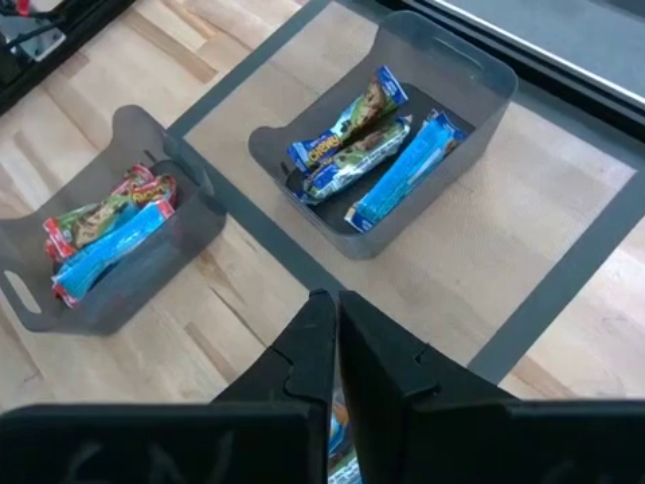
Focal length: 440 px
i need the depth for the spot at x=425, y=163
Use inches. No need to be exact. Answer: approximately 16 in
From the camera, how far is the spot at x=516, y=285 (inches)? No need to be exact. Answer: approximately 15 in
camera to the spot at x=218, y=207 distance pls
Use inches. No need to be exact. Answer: approximately 16 in
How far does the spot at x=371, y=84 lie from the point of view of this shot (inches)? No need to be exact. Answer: approximately 17 in
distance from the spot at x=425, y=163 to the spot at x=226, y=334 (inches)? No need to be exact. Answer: approximately 9 in
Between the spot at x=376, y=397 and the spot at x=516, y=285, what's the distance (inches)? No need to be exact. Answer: approximately 13 in
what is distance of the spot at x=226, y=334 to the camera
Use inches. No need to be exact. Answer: approximately 16 in
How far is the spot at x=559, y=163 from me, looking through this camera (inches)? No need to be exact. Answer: approximately 16 in
